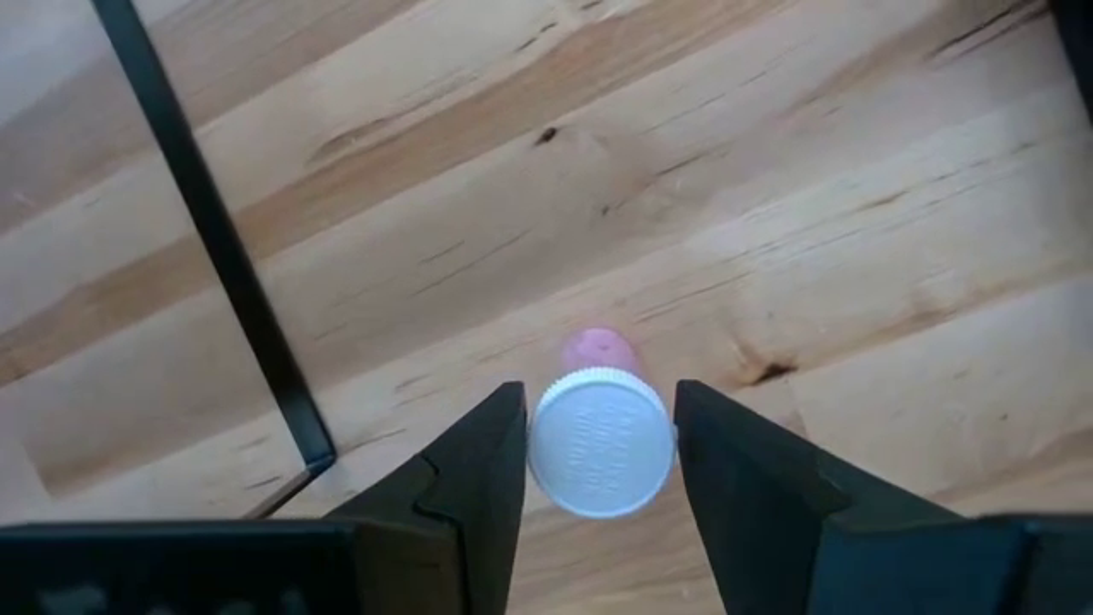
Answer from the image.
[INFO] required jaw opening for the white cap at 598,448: 2.6 centimetres
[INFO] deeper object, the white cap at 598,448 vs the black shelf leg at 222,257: The black shelf leg
